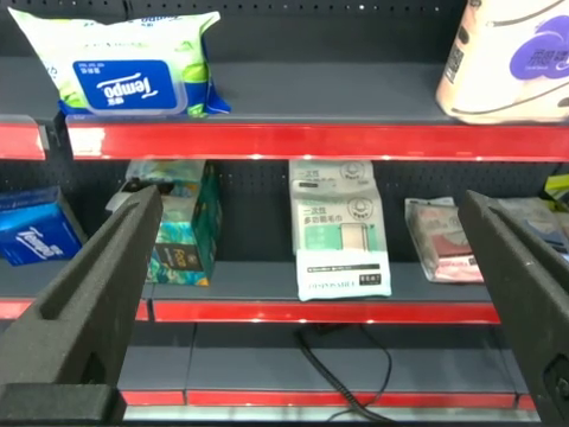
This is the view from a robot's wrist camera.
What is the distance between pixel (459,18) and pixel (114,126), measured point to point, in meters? 0.553
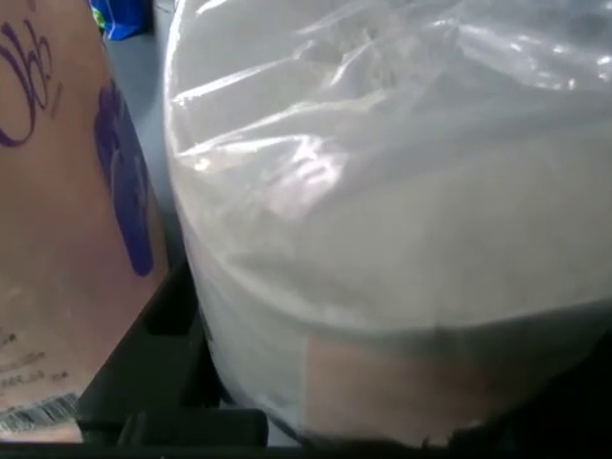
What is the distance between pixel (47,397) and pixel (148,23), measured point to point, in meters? 0.445
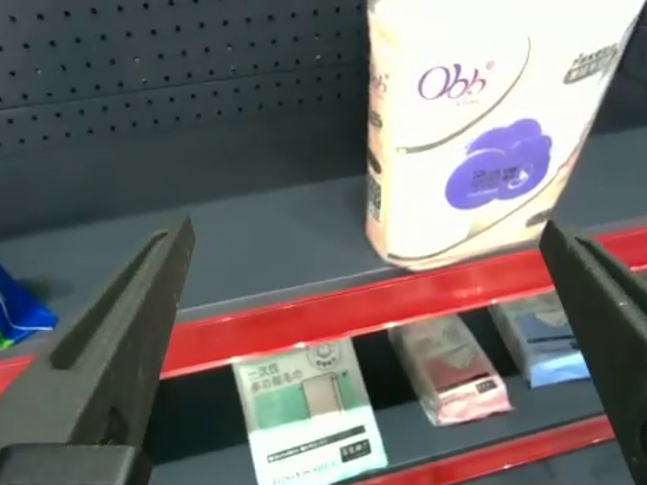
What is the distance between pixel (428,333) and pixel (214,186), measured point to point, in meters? 0.445
